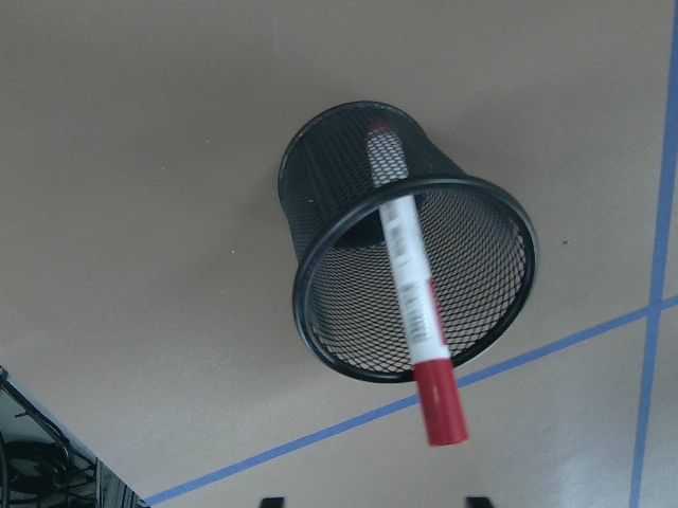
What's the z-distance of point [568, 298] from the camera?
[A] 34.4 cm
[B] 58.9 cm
A
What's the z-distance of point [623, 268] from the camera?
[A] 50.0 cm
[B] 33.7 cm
B
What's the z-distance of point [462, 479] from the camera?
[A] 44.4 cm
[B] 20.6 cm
A
